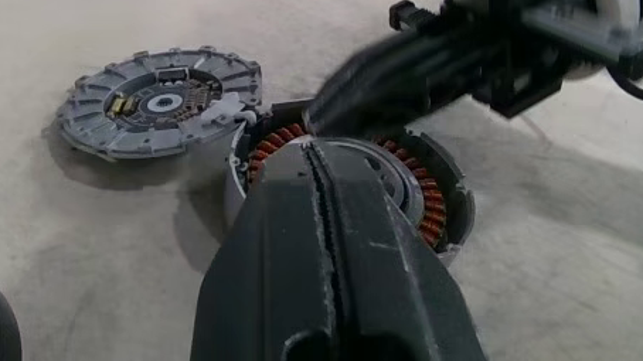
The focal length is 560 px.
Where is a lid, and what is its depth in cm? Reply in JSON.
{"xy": [153, 104], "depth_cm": 24.9}
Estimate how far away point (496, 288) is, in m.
0.217
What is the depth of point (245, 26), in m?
0.346
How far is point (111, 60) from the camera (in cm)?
29.4
